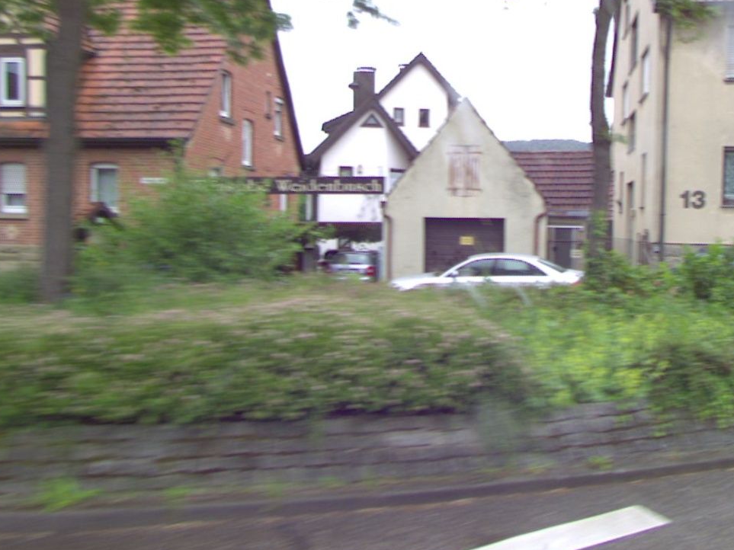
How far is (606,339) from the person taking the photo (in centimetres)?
570

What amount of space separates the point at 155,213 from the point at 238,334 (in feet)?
18.8

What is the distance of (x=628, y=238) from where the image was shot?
76.0ft

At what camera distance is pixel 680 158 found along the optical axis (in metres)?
17.4

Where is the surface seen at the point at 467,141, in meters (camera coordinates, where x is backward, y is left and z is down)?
(-18.47, -2.53, -3.18)

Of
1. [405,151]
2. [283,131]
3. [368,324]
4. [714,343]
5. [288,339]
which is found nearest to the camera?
[288,339]

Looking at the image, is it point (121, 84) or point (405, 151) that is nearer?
point (121, 84)

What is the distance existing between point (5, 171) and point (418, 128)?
2051 cm

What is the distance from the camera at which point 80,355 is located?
435cm

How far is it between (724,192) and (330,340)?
1543 centimetres

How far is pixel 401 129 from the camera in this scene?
3604cm

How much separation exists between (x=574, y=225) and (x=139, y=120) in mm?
15532

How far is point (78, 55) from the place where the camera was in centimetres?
681

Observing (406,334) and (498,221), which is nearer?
(406,334)

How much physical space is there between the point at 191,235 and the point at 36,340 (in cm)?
610

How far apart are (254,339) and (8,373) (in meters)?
1.33

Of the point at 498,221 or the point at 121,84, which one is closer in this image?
the point at 498,221

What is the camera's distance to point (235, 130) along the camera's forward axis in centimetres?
2336

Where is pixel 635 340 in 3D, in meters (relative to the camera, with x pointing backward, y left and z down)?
(-5.94, -2.16, 0.50)

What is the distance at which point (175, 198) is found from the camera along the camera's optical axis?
34.4 ft

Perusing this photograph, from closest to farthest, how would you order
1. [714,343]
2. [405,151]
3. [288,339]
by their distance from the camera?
[288,339]
[714,343]
[405,151]

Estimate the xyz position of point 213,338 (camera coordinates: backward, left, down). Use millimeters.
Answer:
(-4545, 887, 354)

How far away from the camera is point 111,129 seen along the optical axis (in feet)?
67.2
